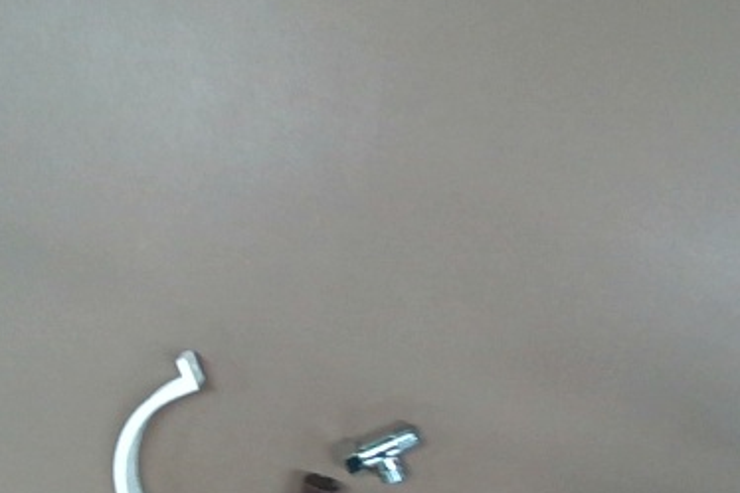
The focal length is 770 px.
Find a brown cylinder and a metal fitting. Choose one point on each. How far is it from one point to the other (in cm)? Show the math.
Brown cylinder: at (319, 490), depth ≈ 58.9 cm
Metal fitting: at (380, 450), depth ≈ 58.9 cm
Gap in the image plane ≈ 5.6 cm
Depth gap = 58.9 − 58.9 = 0.0 cm
Straight-line distance = √(gap in the image plane² + depth gap²) = √(5.6² + 0.0²) = 5.6 cm
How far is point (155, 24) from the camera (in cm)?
56.9
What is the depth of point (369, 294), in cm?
59.2
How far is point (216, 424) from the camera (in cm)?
61.1
